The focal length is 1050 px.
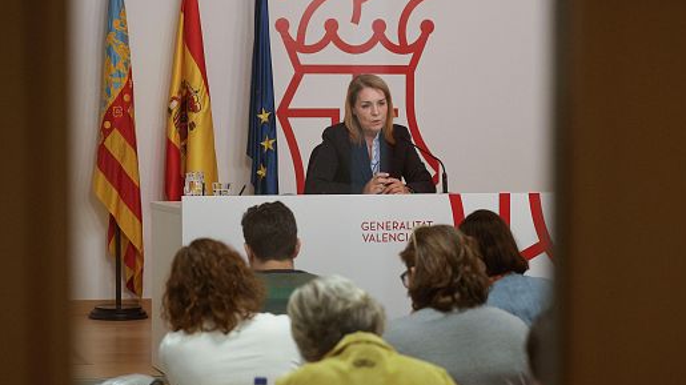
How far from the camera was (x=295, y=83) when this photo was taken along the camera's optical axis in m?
5.50

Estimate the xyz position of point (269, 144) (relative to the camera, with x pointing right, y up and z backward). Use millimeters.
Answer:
(-372, 243, -5302)

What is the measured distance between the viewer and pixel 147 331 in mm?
4873

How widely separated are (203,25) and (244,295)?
3287 millimetres

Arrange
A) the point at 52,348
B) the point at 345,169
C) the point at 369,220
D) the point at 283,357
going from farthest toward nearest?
1. the point at 345,169
2. the point at 369,220
3. the point at 283,357
4. the point at 52,348

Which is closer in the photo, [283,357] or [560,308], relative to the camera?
[560,308]

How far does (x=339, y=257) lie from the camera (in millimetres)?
3644

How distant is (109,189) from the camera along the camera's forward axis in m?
5.11

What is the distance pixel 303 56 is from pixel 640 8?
5.17m

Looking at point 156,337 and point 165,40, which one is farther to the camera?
point 165,40

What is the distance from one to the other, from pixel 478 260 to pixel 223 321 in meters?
0.57

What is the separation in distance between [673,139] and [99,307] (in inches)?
201

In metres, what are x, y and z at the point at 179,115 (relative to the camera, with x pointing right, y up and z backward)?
(-0.82, 0.39, -5.25)

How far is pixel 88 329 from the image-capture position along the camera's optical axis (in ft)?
15.8

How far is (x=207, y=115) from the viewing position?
206 inches

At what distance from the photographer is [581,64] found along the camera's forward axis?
371mm

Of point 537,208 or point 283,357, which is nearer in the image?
point 283,357

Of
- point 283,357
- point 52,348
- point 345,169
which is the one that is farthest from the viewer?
point 345,169

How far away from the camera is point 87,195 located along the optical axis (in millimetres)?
5283

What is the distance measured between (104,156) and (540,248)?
2.32 meters

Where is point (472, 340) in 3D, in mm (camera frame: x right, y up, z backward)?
(254, -291, -2086)

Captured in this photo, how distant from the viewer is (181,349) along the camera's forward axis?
2275mm

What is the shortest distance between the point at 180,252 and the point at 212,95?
309 cm
